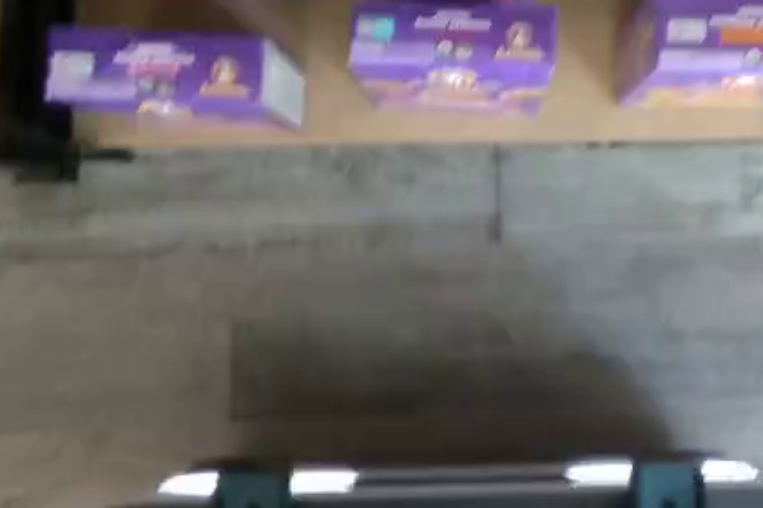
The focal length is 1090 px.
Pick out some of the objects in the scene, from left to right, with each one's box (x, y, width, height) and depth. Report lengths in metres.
- purple snack box: [45, 27, 259, 100]; 0.731 m
- purple snack box: [348, 0, 208, 114]; 0.738 m

